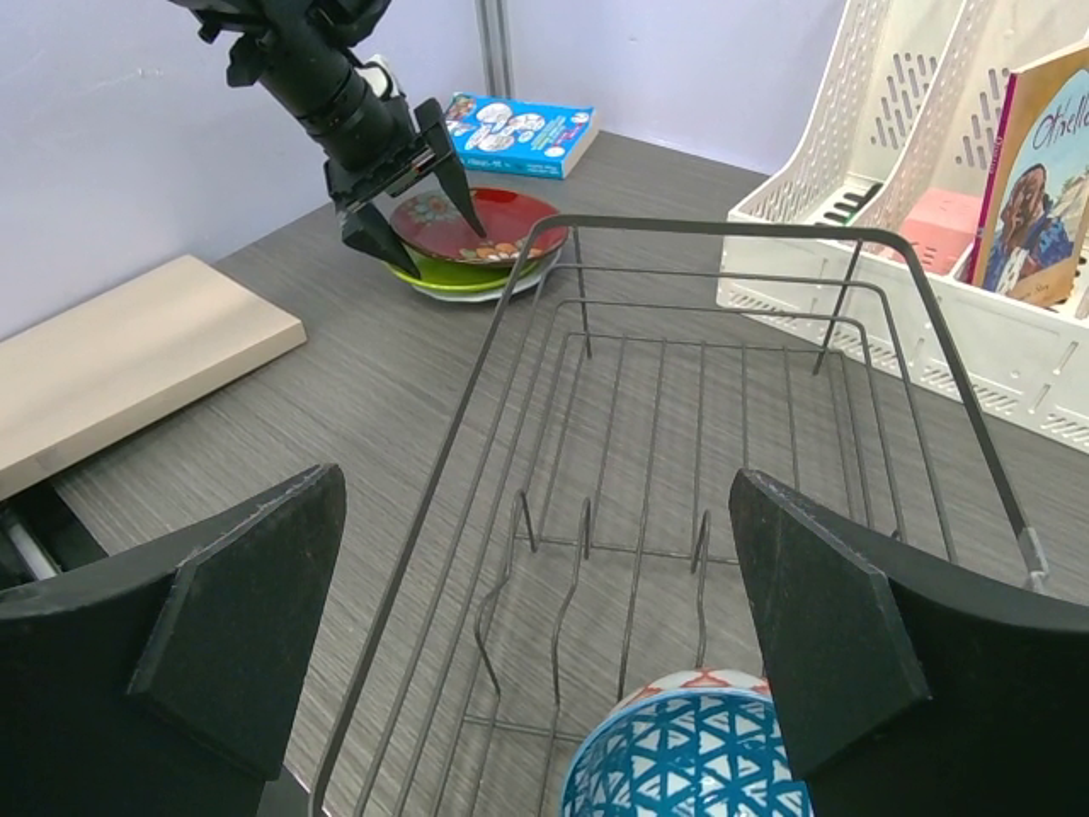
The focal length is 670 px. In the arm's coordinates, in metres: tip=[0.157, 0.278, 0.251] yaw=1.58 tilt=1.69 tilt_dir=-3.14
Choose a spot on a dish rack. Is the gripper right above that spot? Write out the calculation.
Dish rack: at (565, 577)
Spot straight below the gripper: (589, 813)
Offset right in the picture ≈ -0.010 m
Offset up in the picture ≈ 0.124 m
Picture right, in the arm's axes = (cos(yaw), sin(yaw)) = (cos(1.58), sin(1.58)) = (-0.009, 1.000)
Picture up, in the arm's axes = (-sin(yaw), cos(yaw)) = (-1.000, -0.009)
Move = offset right * picture right + offset up * picture up = -0.010 * (-0.009, 1.000) + 0.124 * (-1.000, -0.009) = (-0.124, -0.011) m
New position = tip + move = (0.157, 0.278) + (-0.124, -0.011) = (0.033, 0.267) m
Length of the move = sqrt((-0.124)^2 + (-0.011)^2) = 0.124 m
Lined up (within 0.02 m)? 0.124 >= 0.02, so no
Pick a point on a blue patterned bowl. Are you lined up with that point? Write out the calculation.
Blue patterned bowl: at (689, 753)
Spot straight below the gripper: (589, 813)
Offset right in the picture ≈ 0.045 m
Offset up in the picture ≈ 0.009 m
Picture right, in the arm's axes = (cos(yaw), sin(yaw)) = (cos(1.58), sin(1.58)) = (-0.009, 1.000)
Picture up, in the arm's axes = (-sin(yaw), cos(yaw)) = (-1.000, -0.009)
Move = offset right * picture right + offset up * picture up = 0.045 * (-0.009, 1.000) + 0.009 * (-1.000, -0.009) = (-0.009, 0.045) m
New position = tip + move = (0.157, 0.278) + (-0.009, 0.045) = (0.148, 0.323) m
Length of the move = sqrt((-0.009)^2 + 0.045^2) = 0.046 m
Lined up (within 0.02 m)? 0.046 >= 0.02, so no
